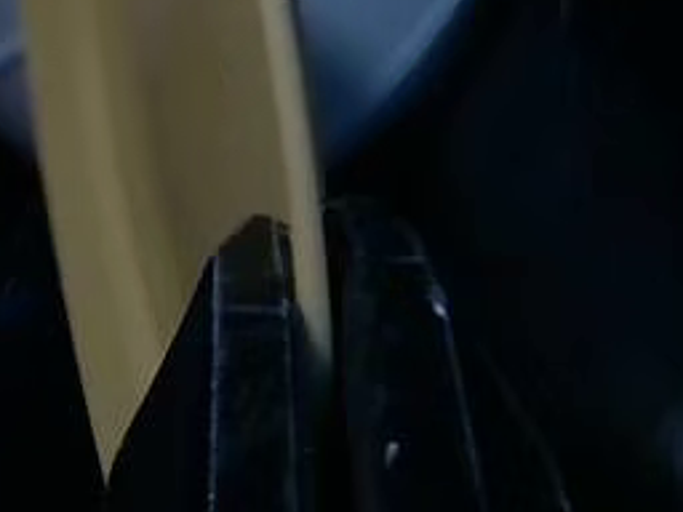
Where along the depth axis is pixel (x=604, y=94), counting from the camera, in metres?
0.326
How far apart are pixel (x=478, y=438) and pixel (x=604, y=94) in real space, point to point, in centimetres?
26.7
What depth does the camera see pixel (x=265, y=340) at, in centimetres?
8.1
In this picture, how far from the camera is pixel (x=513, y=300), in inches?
11.9
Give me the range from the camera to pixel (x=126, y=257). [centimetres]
22.7
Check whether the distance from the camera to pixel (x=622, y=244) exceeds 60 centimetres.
no
